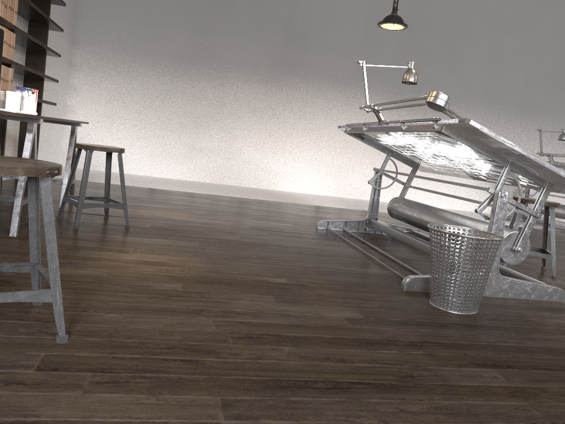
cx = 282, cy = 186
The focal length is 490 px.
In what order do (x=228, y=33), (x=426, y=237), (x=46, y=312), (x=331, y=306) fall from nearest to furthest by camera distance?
(x=46, y=312) < (x=331, y=306) < (x=426, y=237) < (x=228, y=33)

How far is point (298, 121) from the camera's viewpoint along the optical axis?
7.48m

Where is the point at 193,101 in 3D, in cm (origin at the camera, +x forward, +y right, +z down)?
(716, -130, -125)

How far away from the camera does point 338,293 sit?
2341mm

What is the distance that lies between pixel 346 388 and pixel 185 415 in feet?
1.57

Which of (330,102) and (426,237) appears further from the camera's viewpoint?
(330,102)

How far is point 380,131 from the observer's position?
335 centimetres

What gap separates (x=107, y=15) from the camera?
6808mm

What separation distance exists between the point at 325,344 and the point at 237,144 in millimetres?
5816

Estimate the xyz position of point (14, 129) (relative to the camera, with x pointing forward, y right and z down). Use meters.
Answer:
(4.89, -2.68, -0.57)

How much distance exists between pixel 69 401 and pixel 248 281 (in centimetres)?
123

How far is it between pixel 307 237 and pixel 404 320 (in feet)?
5.62

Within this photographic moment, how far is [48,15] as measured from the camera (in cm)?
497

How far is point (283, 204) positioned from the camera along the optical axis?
18.7ft

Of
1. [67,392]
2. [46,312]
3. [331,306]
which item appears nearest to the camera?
[67,392]

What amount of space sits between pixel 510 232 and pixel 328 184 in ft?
16.3

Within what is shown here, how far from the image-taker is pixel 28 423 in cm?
106

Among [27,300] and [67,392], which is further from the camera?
[27,300]

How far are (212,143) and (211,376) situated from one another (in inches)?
239

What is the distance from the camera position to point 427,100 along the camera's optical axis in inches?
95.3

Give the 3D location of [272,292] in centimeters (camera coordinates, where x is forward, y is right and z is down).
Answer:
(224, -5, 48)

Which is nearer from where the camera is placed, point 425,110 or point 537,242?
point 537,242

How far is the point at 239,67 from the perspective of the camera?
7232 millimetres
